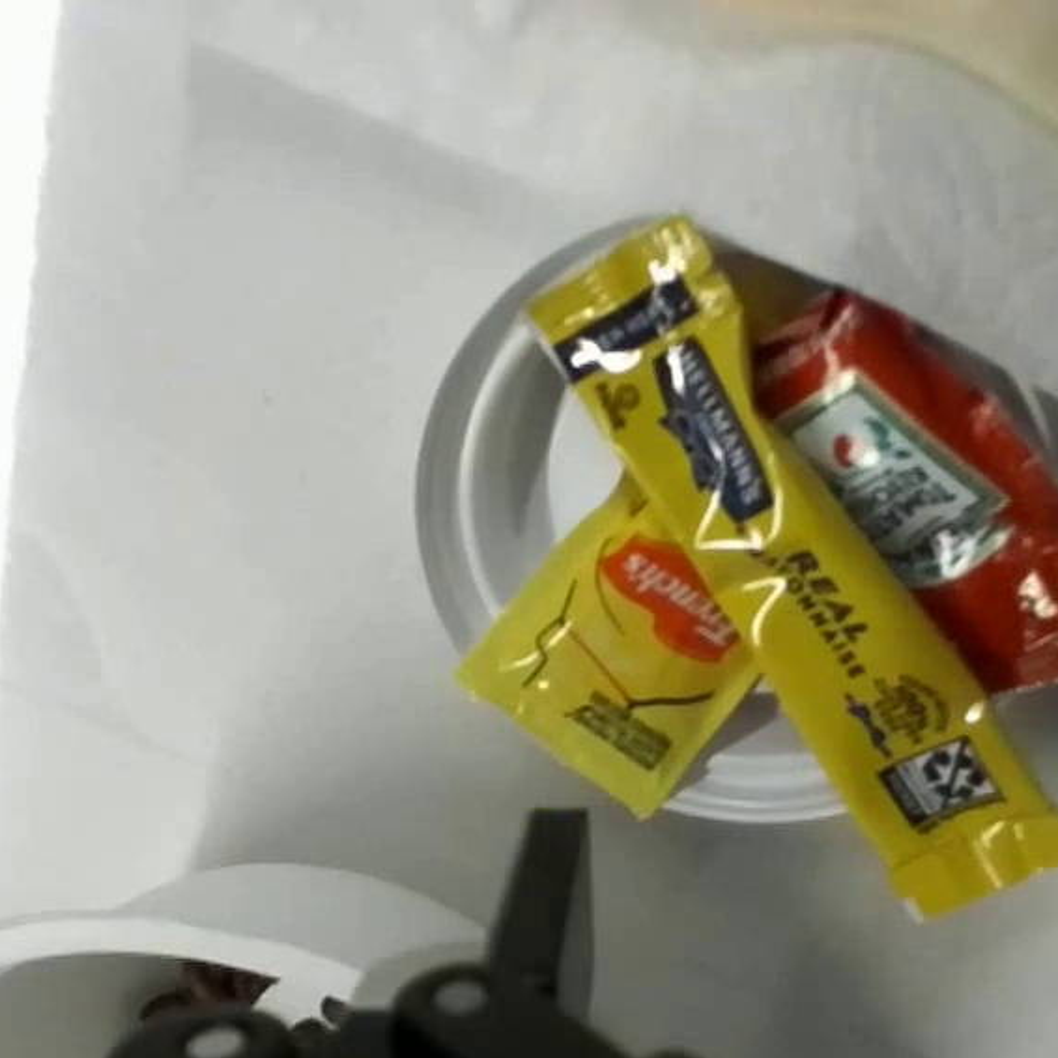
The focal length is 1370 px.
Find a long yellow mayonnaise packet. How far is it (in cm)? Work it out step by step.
Location: (886, 707)
Endpoints: (604, 258), (999, 888)
Size in the image = sqrt((999 - 604)^2 + (888 - 258)^2) = 744 px
Real size ≈ 10.6 cm
Depth = focal length * real size / size in the image = 1370 * 10.6 / 744 = 19.5 cm
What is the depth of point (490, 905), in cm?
25.7
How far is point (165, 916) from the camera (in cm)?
20.4
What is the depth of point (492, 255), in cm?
19.7
